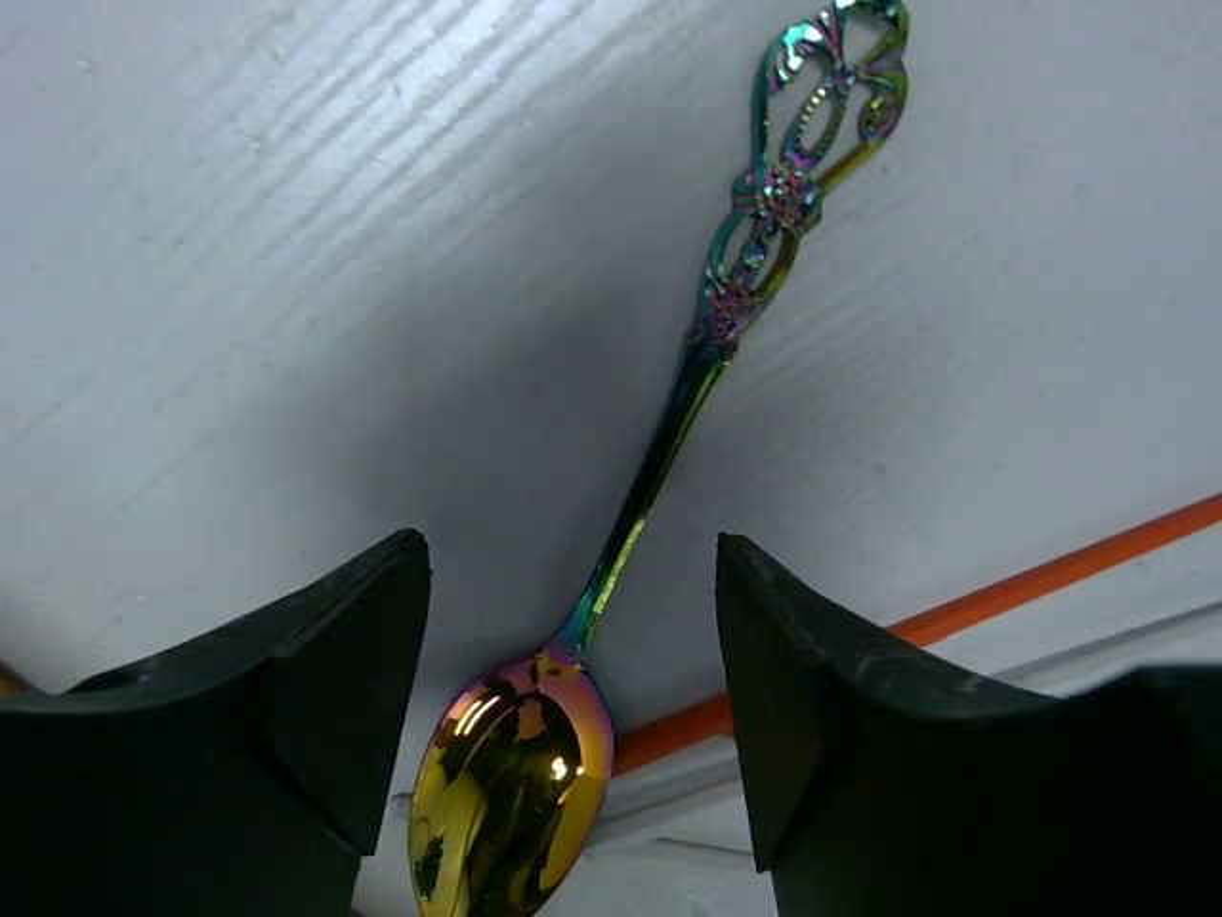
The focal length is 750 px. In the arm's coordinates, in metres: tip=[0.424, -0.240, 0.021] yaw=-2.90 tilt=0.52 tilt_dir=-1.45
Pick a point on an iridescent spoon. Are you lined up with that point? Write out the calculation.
Iridescent spoon: at (516, 768)
Going straight down, the gripper lands at: (568, 532)
Offset right in the image ≈ -0.013 m
Offset up in the image ≈ -0.047 m
Image right, in the arm's axes = (cos(yaw), sin(yaw)) = (cos(-2.90), sin(-2.90)) = (-0.971, -0.239)
Image up, in the arm's axes = (-sin(yaw), cos(yaw)) = (0.239, -0.971)
Move = offset right × image right + offset up × image up = -0.013 × (-0.971, -0.239) + (-0.047) × (0.239, -0.971) = (0.001, 0.049) m
Target = tip + move = (0.424, -0.240) + (0.001, 0.049) = (0.425, -0.191) m
Distance to move = √(0.001² + 0.049²) = 0.049 m
Lined up (within 0.02 m)? 0.049 ≥ 0.02, so no
